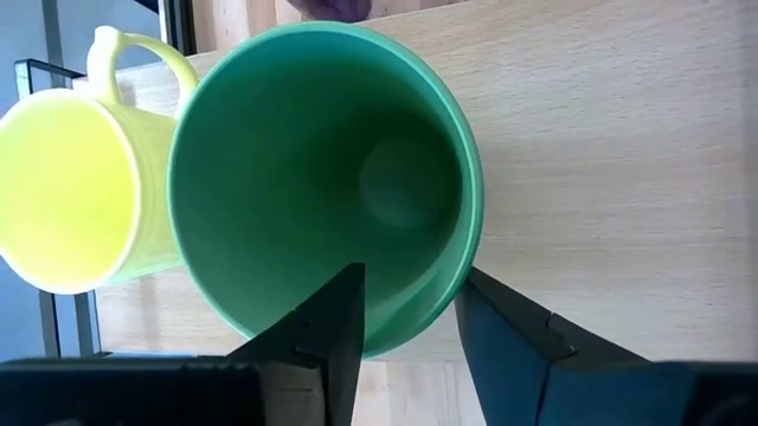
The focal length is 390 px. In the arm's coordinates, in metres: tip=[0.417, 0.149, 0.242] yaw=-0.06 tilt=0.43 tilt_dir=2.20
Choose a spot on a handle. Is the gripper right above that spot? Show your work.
Handle: pixel (114, 40)
Spot straight below the gripper: (417, 283)
Gap right in the picture ≈ -0.141 m
Gap up in the picture ≈ 0.098 m
Picture right, in the arm's axes = (cos(yaw), sin(yaw)) = (cos(-0.06), sin(-0.06)) = (0.998, -0.060)
Picture up, in the arm's axes = (-sin(yaw), cos(yaw)) = (0.060, 0.998)
Move = gap right · picture right + gap up · picture up = -0.141 · (0.998, -0.060) + 0.098 · (0.060, 0.998) = (-0.135, 0.106) m
New position = tip + move = (0.417, 0.149) + (-0.135, 0.106) = (0.282, 0.255) m
Distance to move = √((-0.135)² + 0.106²) = 0.172 m
Lined up (within 0.02 m)? 0.172 ≥ 0.02, so no
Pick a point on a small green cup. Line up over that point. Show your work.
Small green cup: pixel (325, 173)
Spot straight below the gripper: (417, 283)
Gap right in the picture ≈ -0.050 m
Gap up in the picture ≈ 0.037 m
Picture right, in the arm's axes = (cos(yaw), sin(yaw)) = (cos(-0.06), sin(-0.06)) = (0.998, -0.060)
Picture up, in the arm's axes = (-sin(yaw), cos(yaw)) = (0.060, 0.998)
Move = gap right · picture right + gap up · picture up = -0.050 · (0.998, -0.060) + 0.037 · (0.060, 0.998) = (-0.048, 0.040) m
New position = tip + move = (0.417, 0.149) + (-0.048, 0.040) = (0.369, 0.189) m
Distance to move = √((-0.048)² + 0.040²) = 0.062 m
Already lined up (within 0.02 m)? 0.062 ≥ 0.02, so no
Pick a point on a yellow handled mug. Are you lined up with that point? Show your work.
Yellow handled mug: pixel (85, 228)
Spot straight below the gripper: (417, 283)
Gap right in the picture ≈ -0.183 m
Gap up in the picture ≈ 0.012 m
Picture right, in the arm's axes = (cos(yaw), sin(yaw)) = (cos(-0.06), sin(-0.06)) = (0.998, -0.060)
Picture up, in the arm's axes = (-sin(yaw), cos(yaw)) = (0.060, 0.998)
Move = gap right · picture right + gap up · picture up = -0.183 · (0.998, -0.060) + 0.012 · (0.060, 0.998) = (-0.182, 0.023) m
New position = tip + move = (0.417, 0.149) + (-0.182, 0.023) = (0.235, 0.172) m
Distance to move = √((-0.182)² + 0.023²) = 0.183 m
Lined up (within 0.02 m)? 0.183 ≥ 0.02, so no
